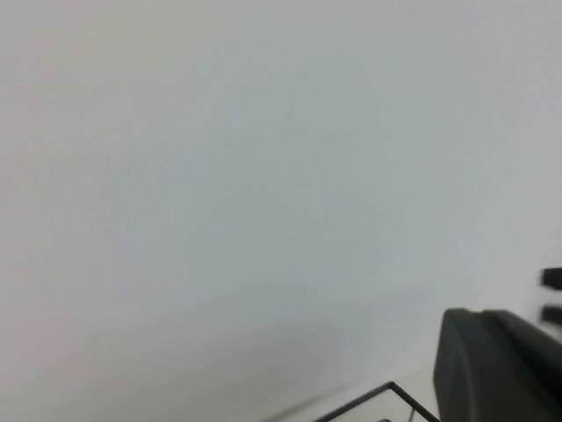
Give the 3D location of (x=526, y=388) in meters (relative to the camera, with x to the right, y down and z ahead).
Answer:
(0.036, 0.024, 0.079)

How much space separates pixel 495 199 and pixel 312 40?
1.213 feet

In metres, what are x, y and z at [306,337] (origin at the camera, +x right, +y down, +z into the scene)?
(0.033, 0.135, 0.628)

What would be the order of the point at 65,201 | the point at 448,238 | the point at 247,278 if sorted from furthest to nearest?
the point at 448,238, the point at 247,278, the point at 65,201

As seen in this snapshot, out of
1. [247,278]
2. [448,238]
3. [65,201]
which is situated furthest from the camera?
[448,238]

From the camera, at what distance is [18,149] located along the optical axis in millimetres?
380

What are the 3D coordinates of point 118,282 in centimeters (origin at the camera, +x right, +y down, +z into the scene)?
(-14.0, 5.3, 47.0)

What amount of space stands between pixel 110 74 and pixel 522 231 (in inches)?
24.28

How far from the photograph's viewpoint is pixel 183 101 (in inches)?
17.01

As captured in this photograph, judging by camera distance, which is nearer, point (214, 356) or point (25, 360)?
point (25, 360)

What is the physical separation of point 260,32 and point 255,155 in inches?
4.18

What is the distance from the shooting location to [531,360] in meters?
0.089

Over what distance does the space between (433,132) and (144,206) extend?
0.334 meters

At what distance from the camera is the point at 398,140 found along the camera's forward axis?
0.577m

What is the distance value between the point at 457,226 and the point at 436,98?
0.614ft

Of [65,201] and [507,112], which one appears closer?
[65,201]

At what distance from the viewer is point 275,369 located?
625 millimetres

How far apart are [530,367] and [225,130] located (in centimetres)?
40.1

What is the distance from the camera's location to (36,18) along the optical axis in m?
0.360

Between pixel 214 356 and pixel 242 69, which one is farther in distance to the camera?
pixel 214 356

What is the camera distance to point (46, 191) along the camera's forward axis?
406 mm

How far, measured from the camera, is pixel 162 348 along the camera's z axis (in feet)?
1.713

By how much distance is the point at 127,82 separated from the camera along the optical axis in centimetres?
40.2
